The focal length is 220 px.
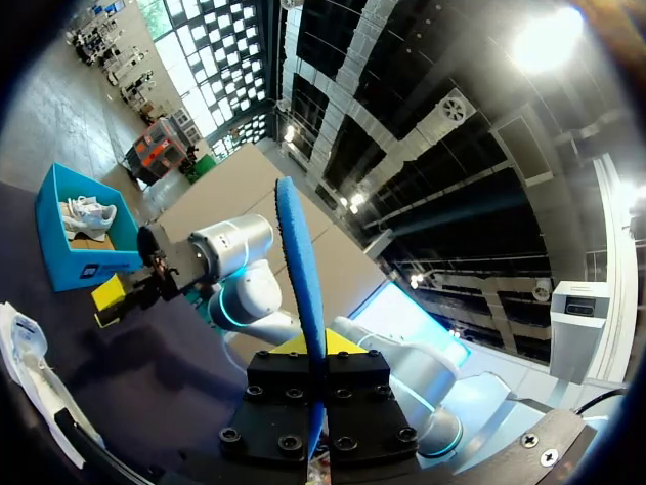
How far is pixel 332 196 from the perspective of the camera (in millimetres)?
7976

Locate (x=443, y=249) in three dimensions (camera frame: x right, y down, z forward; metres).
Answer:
(3.502, 0.192, 5.596)

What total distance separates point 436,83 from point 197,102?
6752 millimetres

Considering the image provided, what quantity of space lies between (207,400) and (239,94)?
8582 mm

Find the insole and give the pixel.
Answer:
[300, 268]

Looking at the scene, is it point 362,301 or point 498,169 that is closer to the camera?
point 362,301

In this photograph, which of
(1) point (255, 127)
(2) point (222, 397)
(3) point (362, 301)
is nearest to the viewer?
(2) point (222, 397)

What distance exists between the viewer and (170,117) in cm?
261.3

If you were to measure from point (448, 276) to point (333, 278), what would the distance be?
558.2cm

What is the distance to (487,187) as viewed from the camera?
3235 millimetres

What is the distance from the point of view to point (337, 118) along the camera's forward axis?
5.10m

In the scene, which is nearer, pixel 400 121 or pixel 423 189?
pixel 400 121

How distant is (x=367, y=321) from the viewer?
5.832 ft

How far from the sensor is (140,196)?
2542 millimetres

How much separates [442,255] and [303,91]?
6.59 meters

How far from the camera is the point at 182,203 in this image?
2135mm

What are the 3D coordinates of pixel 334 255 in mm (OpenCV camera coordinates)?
(113, 134, 2182)

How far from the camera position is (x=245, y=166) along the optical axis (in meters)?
2.33
